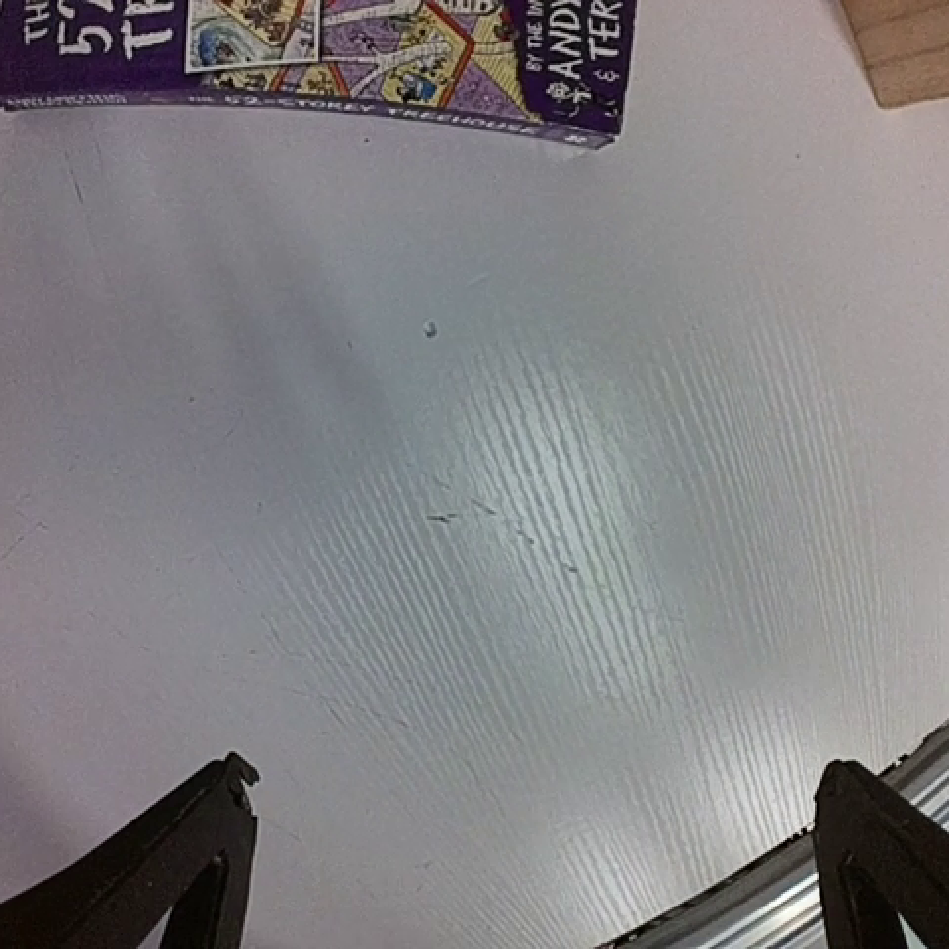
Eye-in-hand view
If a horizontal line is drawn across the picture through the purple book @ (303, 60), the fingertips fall below it.
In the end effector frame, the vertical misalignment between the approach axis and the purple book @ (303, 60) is 12.2 centimetres up.
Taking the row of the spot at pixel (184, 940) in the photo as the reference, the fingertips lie above it.
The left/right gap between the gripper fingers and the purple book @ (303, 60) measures 6.7 centimetres left.
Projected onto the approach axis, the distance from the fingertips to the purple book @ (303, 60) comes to 12.9 centimetres.
